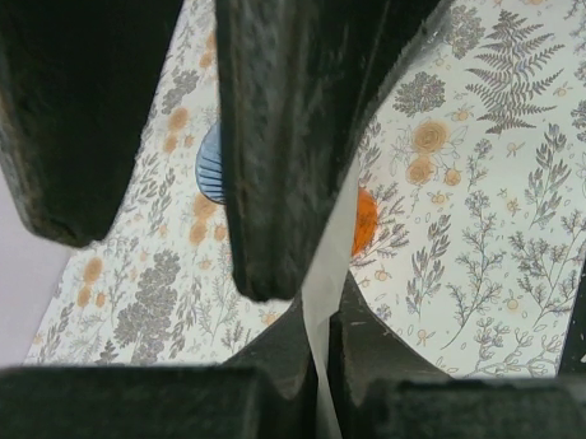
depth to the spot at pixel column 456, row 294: 468 mm
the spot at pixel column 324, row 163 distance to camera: 63 mm
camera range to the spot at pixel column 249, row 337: 581 mm
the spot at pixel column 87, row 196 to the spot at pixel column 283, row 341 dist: 41 mm
